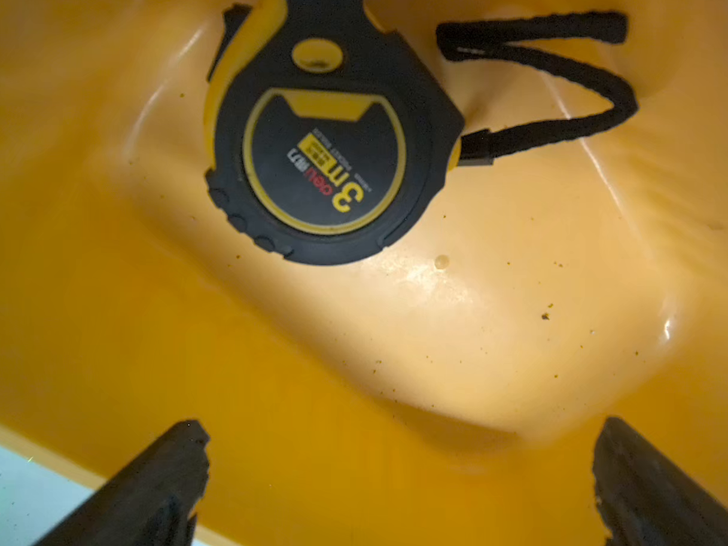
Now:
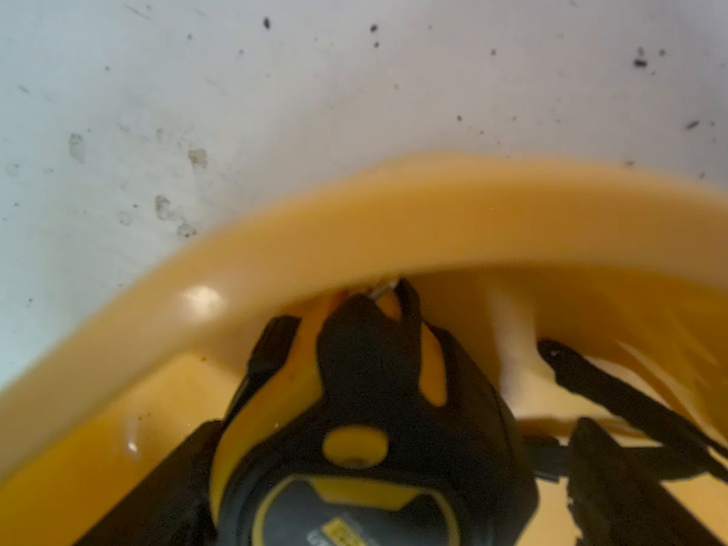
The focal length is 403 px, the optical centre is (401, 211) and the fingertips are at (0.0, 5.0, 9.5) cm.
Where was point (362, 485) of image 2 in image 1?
[326, 97]
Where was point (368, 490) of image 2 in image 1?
[332, 103]
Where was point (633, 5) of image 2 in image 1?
out of view
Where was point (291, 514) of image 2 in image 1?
[272, 131]
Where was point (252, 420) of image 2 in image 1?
[233, 60]
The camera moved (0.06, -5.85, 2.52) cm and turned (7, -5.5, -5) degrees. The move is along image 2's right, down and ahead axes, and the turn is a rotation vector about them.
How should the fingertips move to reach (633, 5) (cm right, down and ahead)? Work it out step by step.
Same point in image 1: out of view, so can't triangulate
Depth by eye ≈ 8.3 cm
Right of the camera ≈ 4.8 cm
Down from the camera ≈ -4.0 cm
Offset = (right, down, depth) - fingertips = (4.8, -4.0, 8.3) - (0.0, 5.0, 9.5) = (4.8, -9.0, -1.2) cm
Between the fingers? no
